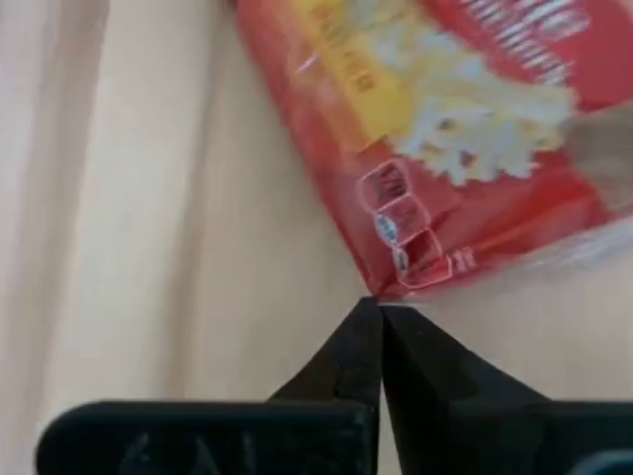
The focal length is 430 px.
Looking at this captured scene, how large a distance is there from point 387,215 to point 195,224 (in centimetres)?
6.8

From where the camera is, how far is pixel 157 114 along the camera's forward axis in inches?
5.80

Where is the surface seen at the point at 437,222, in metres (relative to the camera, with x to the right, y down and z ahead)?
(0.027, -0.003, 0.094)

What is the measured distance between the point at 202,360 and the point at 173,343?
0.036ft

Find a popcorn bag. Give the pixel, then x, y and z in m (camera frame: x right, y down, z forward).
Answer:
(489, 119), at (0.039, -0.027, 0.094)

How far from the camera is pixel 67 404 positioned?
136mm

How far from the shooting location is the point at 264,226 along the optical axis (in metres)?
0.134

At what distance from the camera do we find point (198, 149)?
14.2 centimetres

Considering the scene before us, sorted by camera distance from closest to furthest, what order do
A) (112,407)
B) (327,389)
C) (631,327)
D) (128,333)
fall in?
(112,407) < (327,389) < (631,327) < (128,333)

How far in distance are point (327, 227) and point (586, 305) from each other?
0.249 ft

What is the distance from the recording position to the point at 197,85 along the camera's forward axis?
14.6cm

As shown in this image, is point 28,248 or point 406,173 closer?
point 406,173

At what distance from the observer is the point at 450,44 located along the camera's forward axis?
100mm

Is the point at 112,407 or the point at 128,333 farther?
the point at 128,333

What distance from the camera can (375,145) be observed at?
10.2 cm

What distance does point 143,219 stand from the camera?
5.57 inches

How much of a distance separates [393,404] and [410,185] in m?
0.048

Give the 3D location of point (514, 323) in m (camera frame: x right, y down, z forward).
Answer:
(0.055, 0.024, 0.116)
